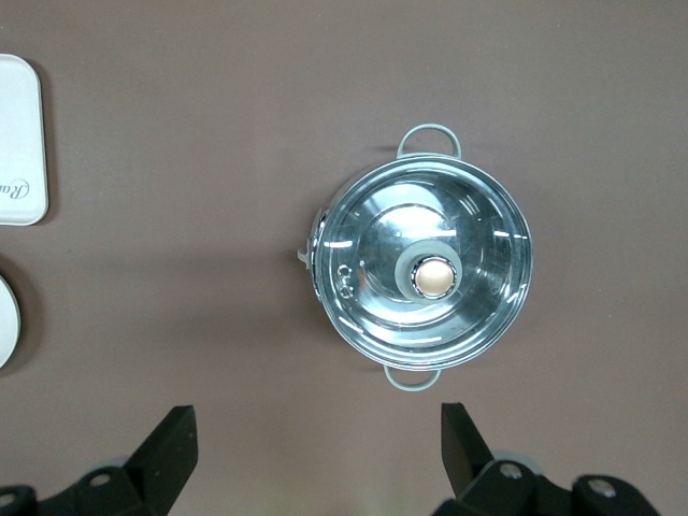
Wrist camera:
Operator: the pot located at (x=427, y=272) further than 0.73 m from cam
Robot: no
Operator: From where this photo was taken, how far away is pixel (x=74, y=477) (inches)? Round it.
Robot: 25 in
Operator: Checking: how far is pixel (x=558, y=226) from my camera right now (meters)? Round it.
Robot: 0.59 m
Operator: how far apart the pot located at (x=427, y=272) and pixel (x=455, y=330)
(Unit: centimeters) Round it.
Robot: 14 cm
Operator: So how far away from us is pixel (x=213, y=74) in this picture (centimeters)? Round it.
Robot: 55 cm
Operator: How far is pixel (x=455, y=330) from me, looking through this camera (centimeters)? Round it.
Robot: 51 cm
